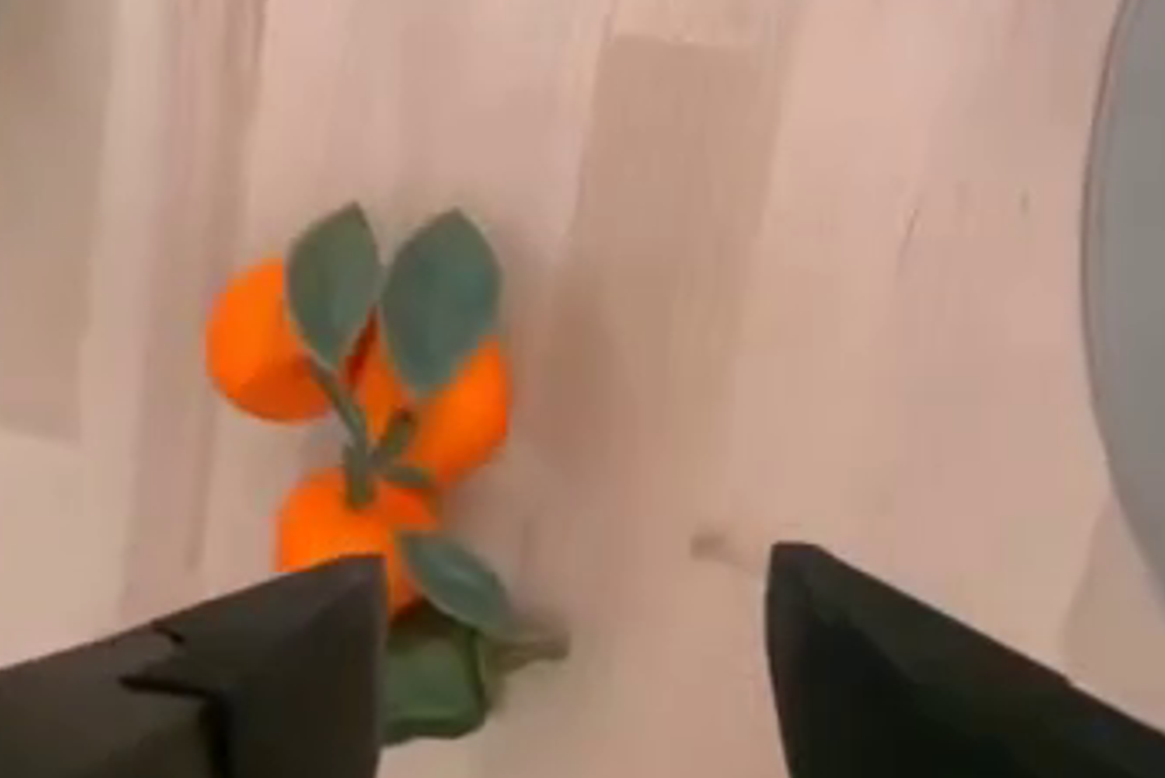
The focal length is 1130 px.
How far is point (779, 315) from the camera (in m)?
0.30
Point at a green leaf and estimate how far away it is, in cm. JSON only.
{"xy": [444, 280], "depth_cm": 28.8}
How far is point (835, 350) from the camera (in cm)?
29.4
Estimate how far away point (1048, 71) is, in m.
0.27
